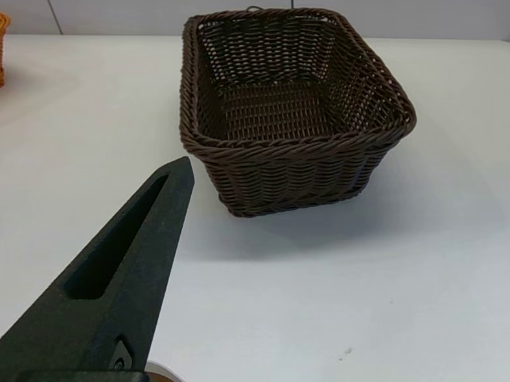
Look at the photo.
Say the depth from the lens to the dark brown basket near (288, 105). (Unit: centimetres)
The depth is 53.7 centimetres.
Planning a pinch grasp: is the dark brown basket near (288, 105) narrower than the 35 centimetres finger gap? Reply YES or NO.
YES
